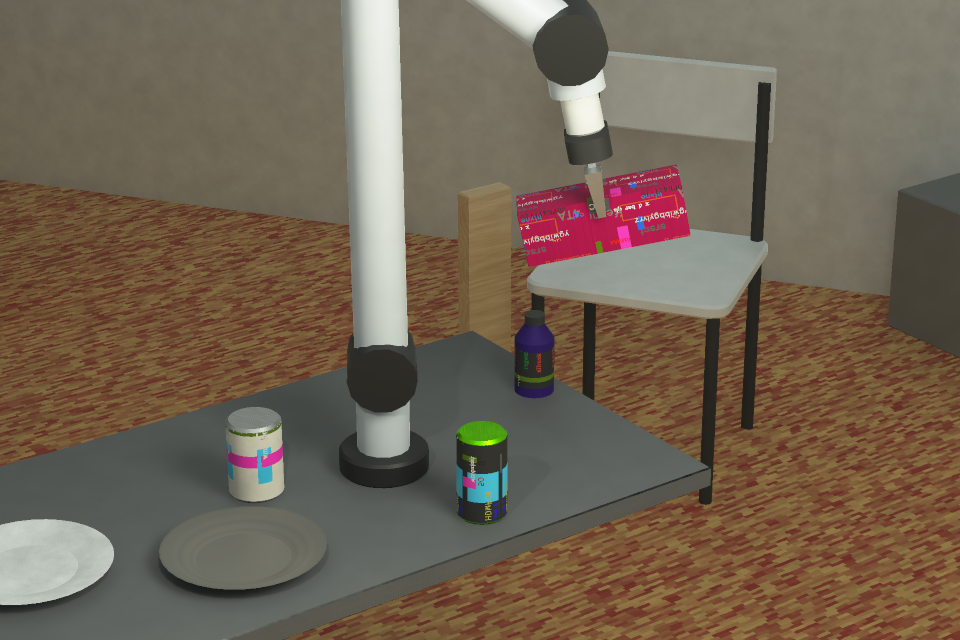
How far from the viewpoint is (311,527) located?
9.019 ft

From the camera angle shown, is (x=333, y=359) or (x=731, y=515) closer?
(x=731, y=515)

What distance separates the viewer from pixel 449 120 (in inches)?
229.94

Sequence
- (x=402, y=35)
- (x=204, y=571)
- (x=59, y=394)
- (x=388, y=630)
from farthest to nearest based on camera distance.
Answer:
(x=402, y=35) → (x=59, y=394) → (x=388, y=630) → (x=204, y=571)

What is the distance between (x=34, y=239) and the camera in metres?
5.984

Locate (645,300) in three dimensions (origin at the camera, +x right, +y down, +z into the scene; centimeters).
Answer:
(34.1, -4.0, 441.8)

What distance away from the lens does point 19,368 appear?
204.78 inches

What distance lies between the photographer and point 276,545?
2.734m

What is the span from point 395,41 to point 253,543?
663mm

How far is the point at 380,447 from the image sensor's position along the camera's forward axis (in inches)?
113.47

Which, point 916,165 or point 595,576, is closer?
point 595,576

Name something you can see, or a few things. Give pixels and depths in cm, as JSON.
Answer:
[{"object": "box", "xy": [624, 222], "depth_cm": 277.1}, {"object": "plate", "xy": [242, 547], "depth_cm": 272.9}]

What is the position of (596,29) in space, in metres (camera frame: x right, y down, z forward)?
(0.145, -0.362, 2.669)

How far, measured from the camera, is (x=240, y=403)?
312.3cm

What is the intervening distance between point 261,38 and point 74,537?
3.376 m

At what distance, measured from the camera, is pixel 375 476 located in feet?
9.421

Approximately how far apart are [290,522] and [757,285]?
2183 millimetres

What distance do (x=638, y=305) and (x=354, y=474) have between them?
1638 millimetres
